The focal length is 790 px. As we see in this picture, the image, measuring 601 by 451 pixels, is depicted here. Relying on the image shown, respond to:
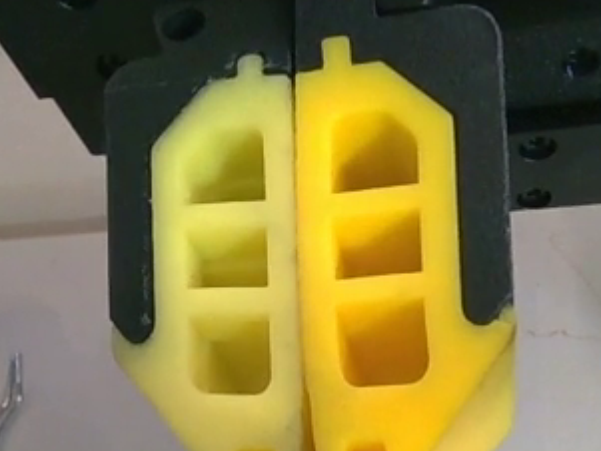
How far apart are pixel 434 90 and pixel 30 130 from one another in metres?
0.749

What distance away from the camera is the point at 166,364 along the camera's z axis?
0.314 ft

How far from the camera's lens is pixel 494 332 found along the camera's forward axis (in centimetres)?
8.8

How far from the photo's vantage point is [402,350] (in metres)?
0.096

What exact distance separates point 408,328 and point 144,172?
39 millimetres

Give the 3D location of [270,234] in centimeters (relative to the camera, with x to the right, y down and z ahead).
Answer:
(-0.4, 0.1, 9.7)

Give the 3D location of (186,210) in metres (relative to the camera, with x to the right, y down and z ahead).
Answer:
(-0.014, -0.002, 0.100)

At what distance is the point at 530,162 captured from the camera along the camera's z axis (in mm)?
141

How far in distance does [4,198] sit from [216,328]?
789 mm

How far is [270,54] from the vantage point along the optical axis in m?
0.104

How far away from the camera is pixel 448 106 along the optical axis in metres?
0.096

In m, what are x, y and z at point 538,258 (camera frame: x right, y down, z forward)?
(0.165, 0.024, 0.544)

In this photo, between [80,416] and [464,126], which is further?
[80,416]

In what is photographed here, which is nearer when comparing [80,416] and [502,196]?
[502,196]

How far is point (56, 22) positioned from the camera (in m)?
0.121

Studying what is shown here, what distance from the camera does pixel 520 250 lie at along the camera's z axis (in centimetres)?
56.0

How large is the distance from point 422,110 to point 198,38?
0.033 m

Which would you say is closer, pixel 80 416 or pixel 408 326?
pixel 408 326

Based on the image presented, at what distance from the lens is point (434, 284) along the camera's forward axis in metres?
0.091
